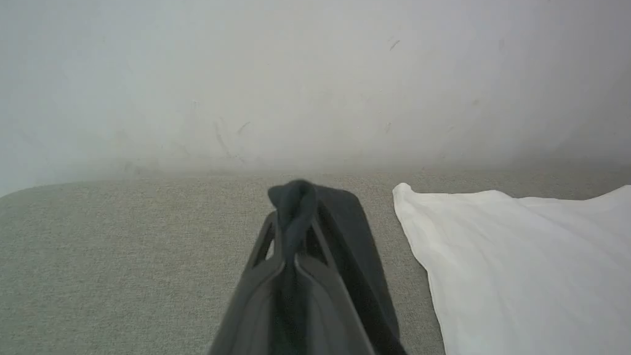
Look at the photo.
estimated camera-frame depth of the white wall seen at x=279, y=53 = 380mm
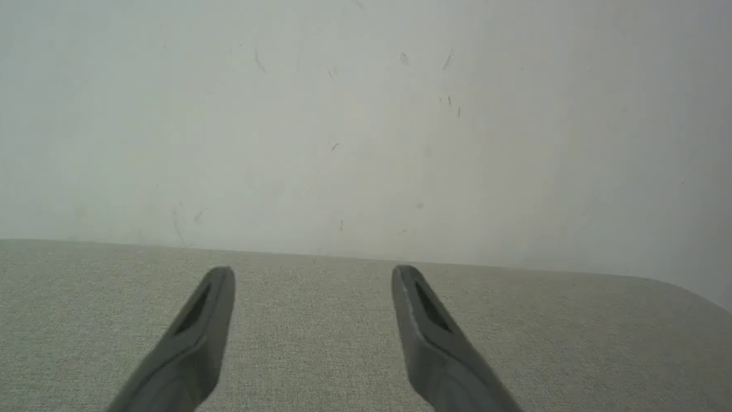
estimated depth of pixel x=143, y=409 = 61mm
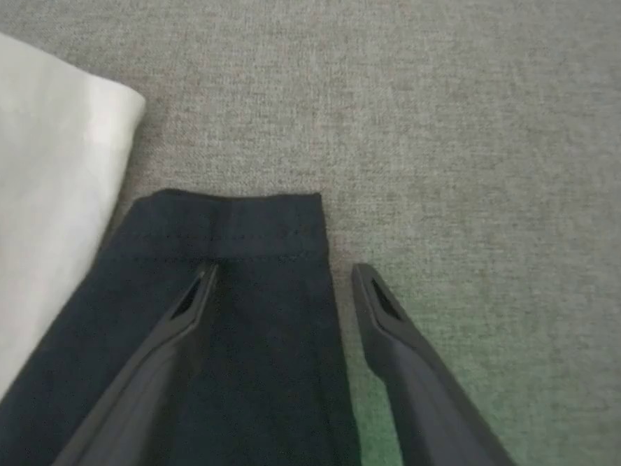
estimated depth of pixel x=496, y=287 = 109mm
